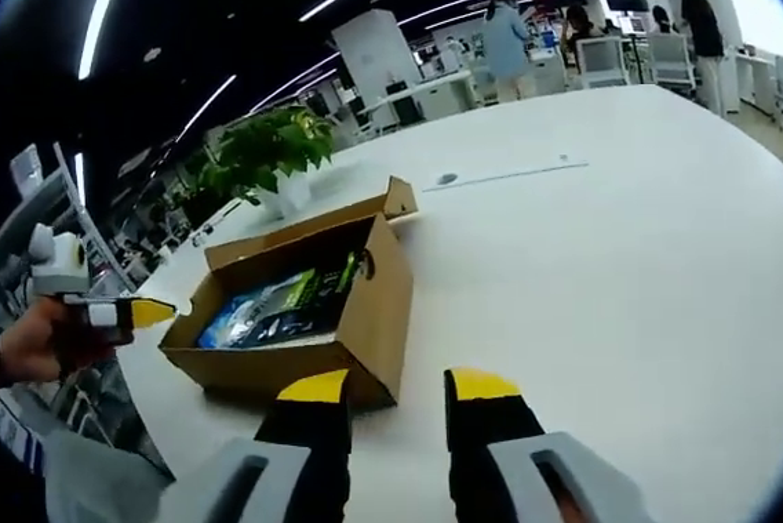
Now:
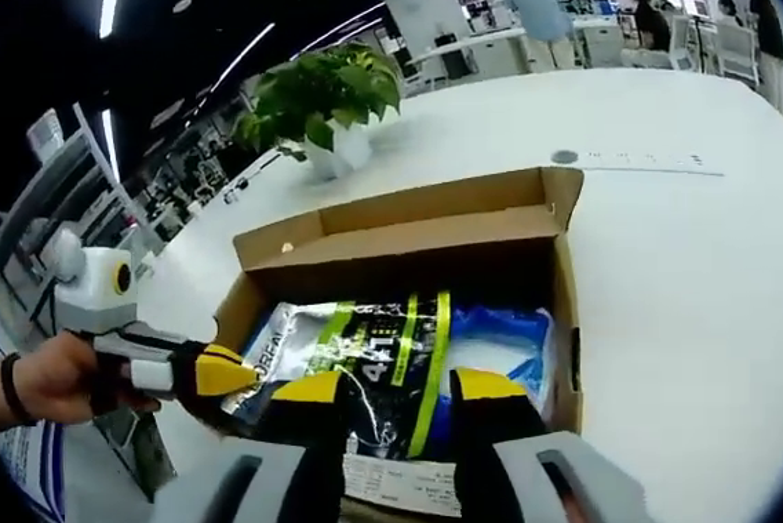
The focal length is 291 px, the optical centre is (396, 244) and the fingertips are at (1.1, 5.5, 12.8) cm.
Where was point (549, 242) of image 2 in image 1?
[372, 221]
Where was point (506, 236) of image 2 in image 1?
[346, 221]
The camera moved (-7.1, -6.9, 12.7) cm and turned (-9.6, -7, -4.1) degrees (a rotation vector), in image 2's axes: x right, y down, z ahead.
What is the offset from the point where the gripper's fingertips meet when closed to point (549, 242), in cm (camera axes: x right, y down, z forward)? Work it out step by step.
Match in image 1: (372, 221)
Lens distortion: too large to triangulate
Depth by eye ~ 14.7 cm
Right of the camera ~ 8.5 cm
Down from the camera ~ -0.1 cm
Offset = (right, down, depth) - fingertips = (8.5, -0.1, 14.7) - (1.1, 5.5, 12.8) = (7.4, -5.6, 1.9) cm
Between the fingers? no
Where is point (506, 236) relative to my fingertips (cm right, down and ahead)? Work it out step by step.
Match in image 1: (346, 221)
Lens distortion: small
Corrected for the turn = (346, 221) rotated by (9.6, 7, 4.1) degrees = (385, 169)
Parallax in x = 385 - 506 = -121 px
Pixels from centre = 385 - 396 = -11 px
Depth = (focal length * move right - pixels from centre * move ahead) / parallax = (291 * (-7.1) - (-11) * 12.7) / (-121) = (-2066.1 - (-139.7)) / (-121) = -1926.4 / (-121) = 15.9 cm
Right of the camera ~ 6.4 cm
Down from the camera ~ -0.5 cm
Offset = (right, down, depth) - fingertips = (6.4, -0.5, 15.9) - (1.1, 5.5, 12.8) = (5.3, -6.0, 3.1) cm
Between the fingers? no
